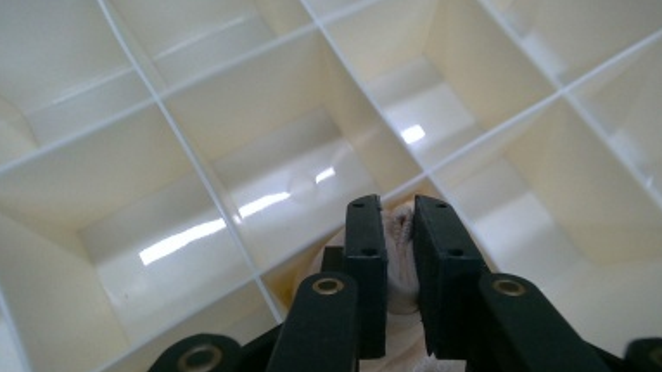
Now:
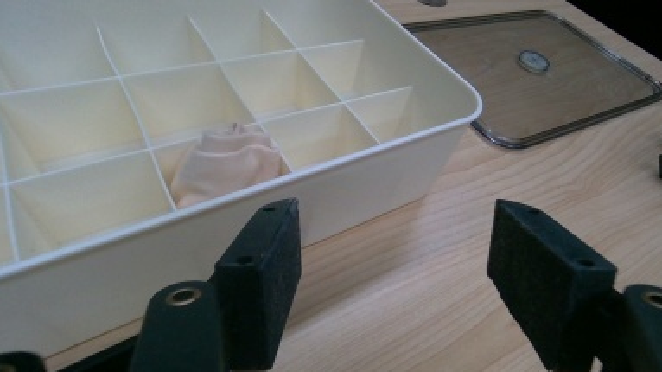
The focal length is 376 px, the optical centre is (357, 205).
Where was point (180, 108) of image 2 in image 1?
[258, 110]
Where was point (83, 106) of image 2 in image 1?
[109, 156]
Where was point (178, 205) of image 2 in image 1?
hidden
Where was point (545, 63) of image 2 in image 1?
out of view
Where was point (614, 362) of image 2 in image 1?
on the gripper
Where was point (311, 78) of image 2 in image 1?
[481, 28]
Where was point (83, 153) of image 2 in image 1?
[129, 205]
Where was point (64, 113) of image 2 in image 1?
[83, 174]
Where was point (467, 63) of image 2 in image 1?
out of view
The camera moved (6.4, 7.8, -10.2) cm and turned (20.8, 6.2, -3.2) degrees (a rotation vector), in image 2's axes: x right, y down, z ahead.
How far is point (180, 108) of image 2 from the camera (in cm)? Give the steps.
In image 1: (258, 110)
Lens distortion: small
With the camera's turn undone = (258, 110) rotated by (-20.8, -6.2, 3.2) degrees = (218, 241)
Parallax in y = 241 - 108 = 133 px
Pixels from centre = 241 - 205 = 36 px
Depth = (focal length · move down - pixels from centre · move ahead) / parallax = (376 · 7.8 - 36 · (-10.2)) / 133 = (2932.8 - (-367.2)) / 133 = 3300 / 133 = 24.8 cm
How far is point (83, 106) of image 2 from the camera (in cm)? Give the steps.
In image 1: (109, 156)
Lens distortion: small
With the camera's turn undone = (109, 156) rotated by (-20.8, -6.2, 3.2) degrees = (42, 280)
Parallax in y = 280 - 106 = 174 px
Pixels from centre = 280 - 205 = 75 px
Depth = (focal length · move down - pixels from centre · move ahead) / parallax = (376 · 7.8 - 75 · (-10.2)) / 174 = (2932.8 - (-765)) / 174 = 3697.8 / 174 = 21.3 cm
